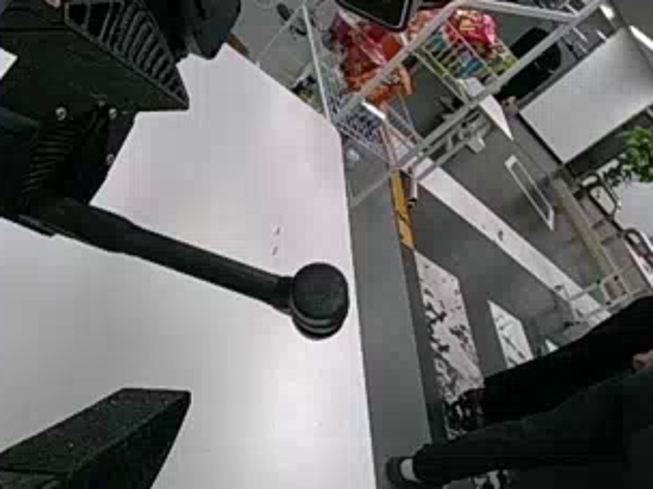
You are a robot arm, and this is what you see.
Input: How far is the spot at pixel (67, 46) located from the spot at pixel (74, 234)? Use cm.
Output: I'd say 9.7 centimeters.
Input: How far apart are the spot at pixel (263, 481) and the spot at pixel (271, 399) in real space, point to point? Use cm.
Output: Roughly 7.8 centimeters.
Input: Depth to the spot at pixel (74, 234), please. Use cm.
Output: Roughly 21.0 centimeters.
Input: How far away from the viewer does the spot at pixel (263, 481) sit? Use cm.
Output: About 40.8 centimeters.
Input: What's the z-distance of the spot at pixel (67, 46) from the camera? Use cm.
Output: Around 13.7 centimeters.
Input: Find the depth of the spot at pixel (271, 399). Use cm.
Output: I'd estimate 46.6 centimeters.
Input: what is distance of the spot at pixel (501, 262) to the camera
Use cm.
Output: The camera is 355.0 centimeters from the spot at pixel (501, 262).
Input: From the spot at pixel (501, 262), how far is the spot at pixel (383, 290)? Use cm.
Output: Best guess: 175.7 centimeters.
